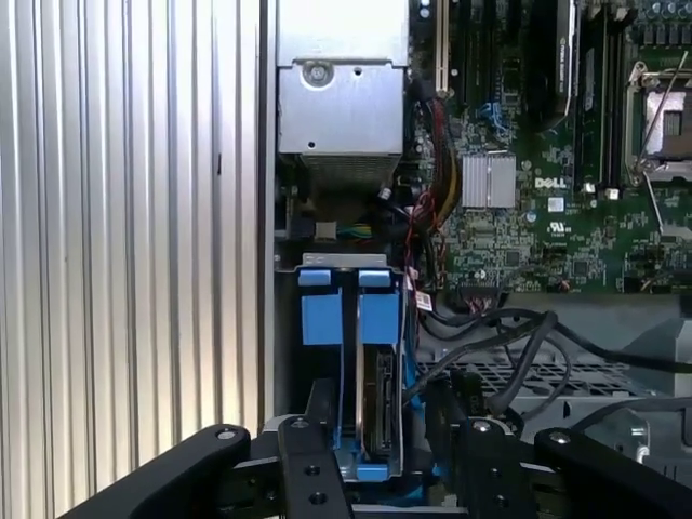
I need to know: is the disk over 40 centimetres from the camera? Answer yes or no. If it isn't there, say absent.
No
Tell me if point (593, 78) is nearer to the camera than 50 centimetres. Answer yes or no.
Yes
Depth estimate for point (580, 209), please. No need to be exact. Don't use digits.
Thirty-six centimetres
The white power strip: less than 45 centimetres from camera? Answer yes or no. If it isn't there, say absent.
absent
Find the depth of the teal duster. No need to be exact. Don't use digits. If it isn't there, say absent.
absent
